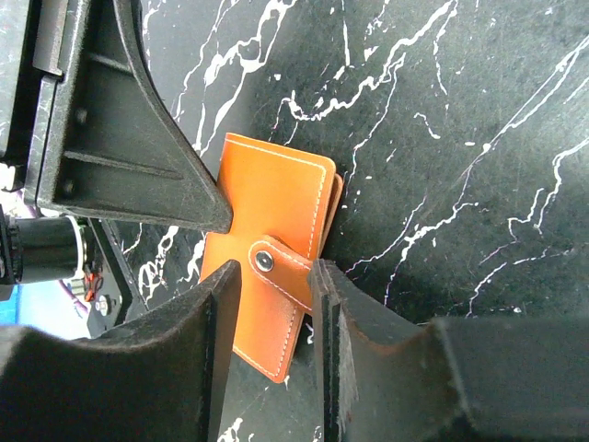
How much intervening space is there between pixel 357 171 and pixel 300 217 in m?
0.031

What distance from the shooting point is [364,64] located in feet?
0.479

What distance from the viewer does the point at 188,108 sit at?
0.236m

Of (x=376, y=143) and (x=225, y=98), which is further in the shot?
(x=225, y=98)

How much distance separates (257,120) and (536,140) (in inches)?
5.04

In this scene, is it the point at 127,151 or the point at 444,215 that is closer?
the point at 444,215

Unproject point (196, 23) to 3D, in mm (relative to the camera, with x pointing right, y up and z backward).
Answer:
(-62, 126, -226)

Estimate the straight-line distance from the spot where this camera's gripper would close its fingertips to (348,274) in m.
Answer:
0.032

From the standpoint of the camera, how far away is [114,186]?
158mm

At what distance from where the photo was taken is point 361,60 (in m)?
0.147

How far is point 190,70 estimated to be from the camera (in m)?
0.233

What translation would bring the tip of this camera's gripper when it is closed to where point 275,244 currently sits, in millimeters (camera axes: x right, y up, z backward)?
(0, 8, -10)

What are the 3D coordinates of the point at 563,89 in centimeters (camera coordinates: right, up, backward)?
(7.7, 3.9, -10.3)

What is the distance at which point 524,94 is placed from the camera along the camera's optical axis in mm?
109

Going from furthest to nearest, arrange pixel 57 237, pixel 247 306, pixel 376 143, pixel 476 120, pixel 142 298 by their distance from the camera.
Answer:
pixel 57 237 → pixel 142 298 → pixel 247 306 → pixel 376 143 → pixel 476 120

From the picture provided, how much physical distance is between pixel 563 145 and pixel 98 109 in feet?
0.539

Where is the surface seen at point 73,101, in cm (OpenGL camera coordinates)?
(-8.2, 4.5, -13.3)

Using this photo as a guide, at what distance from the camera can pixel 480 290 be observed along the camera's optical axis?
0.120m

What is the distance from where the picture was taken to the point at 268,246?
161 millimetres

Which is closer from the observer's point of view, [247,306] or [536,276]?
[536,276]

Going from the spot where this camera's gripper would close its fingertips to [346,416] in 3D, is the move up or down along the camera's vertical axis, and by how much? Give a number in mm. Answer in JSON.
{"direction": "down", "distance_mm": 25}

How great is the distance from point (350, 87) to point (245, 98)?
0.068m

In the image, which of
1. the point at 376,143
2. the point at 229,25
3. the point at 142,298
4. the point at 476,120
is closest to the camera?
the point at 476,120

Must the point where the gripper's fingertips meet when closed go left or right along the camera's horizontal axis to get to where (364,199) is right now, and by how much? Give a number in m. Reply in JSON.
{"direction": "right", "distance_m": 0.037}

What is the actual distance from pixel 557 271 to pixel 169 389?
0.109 metres

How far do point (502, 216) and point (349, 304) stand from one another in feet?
0.200

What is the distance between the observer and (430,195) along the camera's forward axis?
13.0 centimetres
